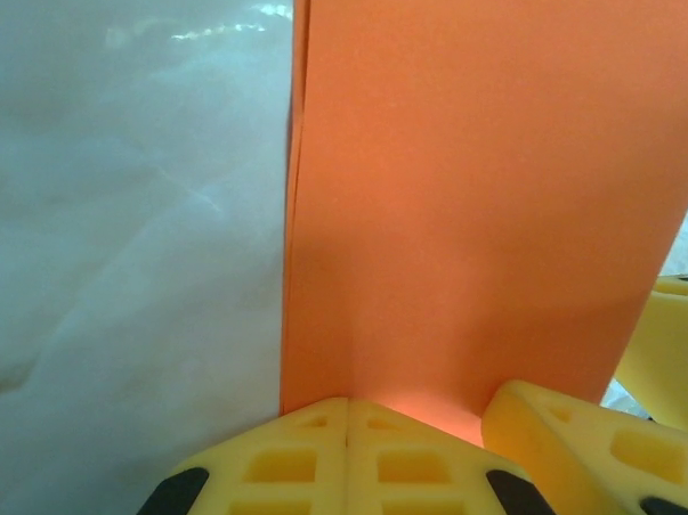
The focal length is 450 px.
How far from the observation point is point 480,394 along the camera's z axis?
0.307ft

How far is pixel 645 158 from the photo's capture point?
0.246 feet

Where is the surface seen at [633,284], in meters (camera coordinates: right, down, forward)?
(0.058, 0.005, 0.088)

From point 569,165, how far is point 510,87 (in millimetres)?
18

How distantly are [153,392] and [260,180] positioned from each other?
0.034 m

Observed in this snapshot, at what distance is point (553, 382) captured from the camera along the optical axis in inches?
3.78

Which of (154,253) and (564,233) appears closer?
(154,253)

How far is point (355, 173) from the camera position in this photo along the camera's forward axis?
0.065 meters

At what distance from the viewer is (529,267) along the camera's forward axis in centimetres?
8.1

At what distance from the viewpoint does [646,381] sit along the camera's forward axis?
0.131 metres

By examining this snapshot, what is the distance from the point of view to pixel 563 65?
0.212ft

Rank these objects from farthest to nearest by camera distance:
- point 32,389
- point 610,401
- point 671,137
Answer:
point 610,401 > point 671,137 > point 32,389

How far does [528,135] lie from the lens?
6.9cm

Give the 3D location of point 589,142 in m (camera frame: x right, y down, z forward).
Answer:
(0.039, -0.018, 0.072)

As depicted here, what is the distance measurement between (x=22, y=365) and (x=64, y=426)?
0.037 feet

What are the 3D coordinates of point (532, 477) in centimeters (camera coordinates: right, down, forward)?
(3.1, 3.7, 7.4)

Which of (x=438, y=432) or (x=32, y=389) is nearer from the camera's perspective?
(x=32, y=389)

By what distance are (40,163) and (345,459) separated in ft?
0.178

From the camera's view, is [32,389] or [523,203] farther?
[523,203]

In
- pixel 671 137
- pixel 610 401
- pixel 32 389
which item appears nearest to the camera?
pixel 32 389

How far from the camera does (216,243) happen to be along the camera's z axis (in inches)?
2.36

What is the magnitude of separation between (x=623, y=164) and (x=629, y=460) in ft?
0.156
